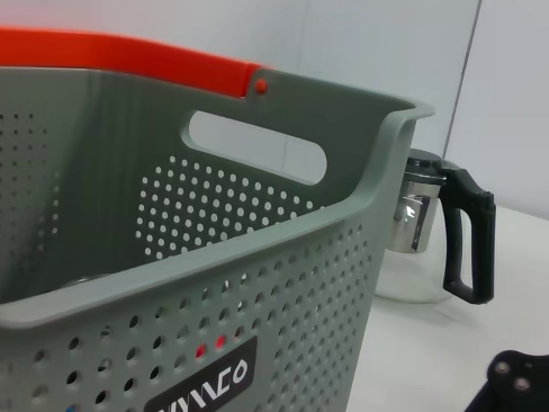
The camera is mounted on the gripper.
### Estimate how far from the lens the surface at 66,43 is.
442 mm

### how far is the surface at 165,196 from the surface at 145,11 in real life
139 mm

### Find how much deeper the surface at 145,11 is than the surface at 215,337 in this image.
265 mm

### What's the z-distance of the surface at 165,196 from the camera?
474 mm

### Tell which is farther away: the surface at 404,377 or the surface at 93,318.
the surface at 404,377

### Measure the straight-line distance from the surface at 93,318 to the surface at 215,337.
60 mm

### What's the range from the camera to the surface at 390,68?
808 mm

